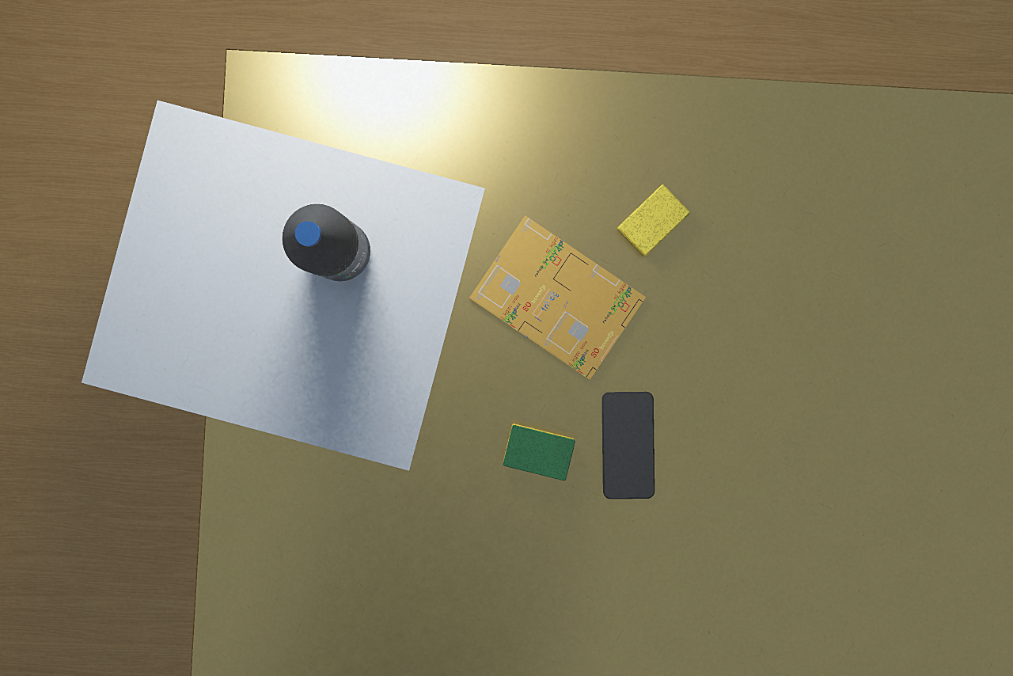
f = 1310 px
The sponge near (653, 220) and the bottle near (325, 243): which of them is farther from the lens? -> the sponge
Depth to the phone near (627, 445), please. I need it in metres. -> around 1.88 metres
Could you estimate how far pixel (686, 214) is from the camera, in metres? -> around 1.86 metres
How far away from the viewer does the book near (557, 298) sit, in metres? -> around 1.88 metres
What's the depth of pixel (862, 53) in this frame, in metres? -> around 2.78 metres
